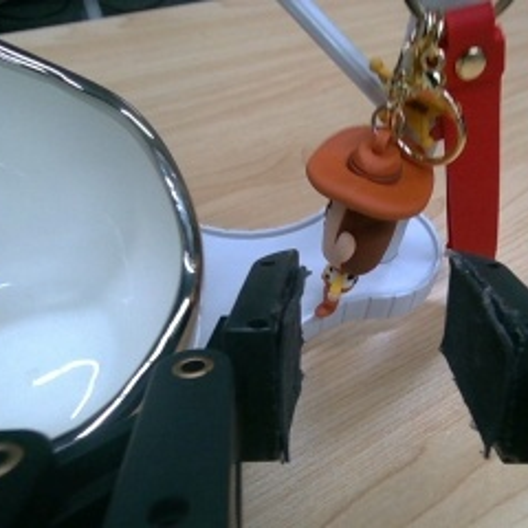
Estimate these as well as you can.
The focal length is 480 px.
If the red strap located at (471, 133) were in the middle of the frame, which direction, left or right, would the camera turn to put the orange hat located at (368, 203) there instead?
Left
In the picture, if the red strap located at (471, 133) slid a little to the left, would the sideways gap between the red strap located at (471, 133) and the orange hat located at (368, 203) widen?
No
